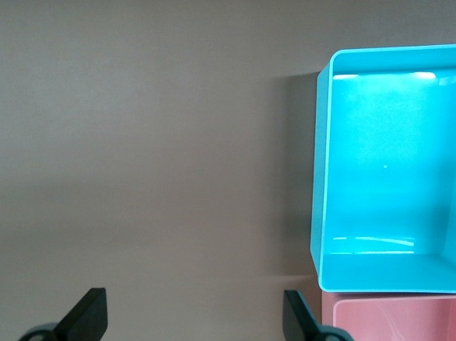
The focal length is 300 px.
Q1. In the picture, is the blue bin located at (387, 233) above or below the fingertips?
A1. above

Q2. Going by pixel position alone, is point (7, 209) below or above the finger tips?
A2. above

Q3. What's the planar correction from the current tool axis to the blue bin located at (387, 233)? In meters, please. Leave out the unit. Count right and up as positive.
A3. 0.298, -0.055

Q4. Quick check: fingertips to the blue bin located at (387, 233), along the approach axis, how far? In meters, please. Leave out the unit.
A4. 0.327

